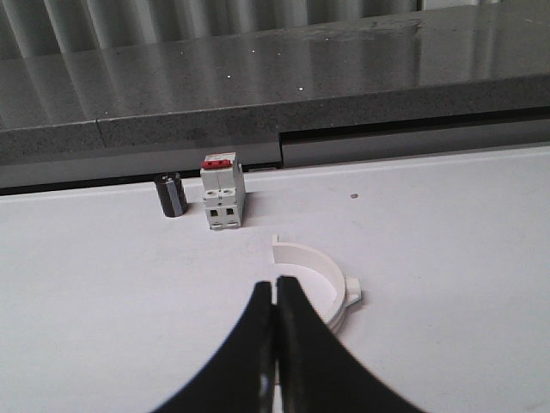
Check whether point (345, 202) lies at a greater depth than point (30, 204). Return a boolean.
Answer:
false
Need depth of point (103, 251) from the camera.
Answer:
45.7 cm
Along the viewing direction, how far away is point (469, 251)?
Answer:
38.5 cm
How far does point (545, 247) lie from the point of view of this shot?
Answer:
37.8 cm
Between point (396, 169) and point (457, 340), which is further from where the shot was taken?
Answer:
point (396, 169)
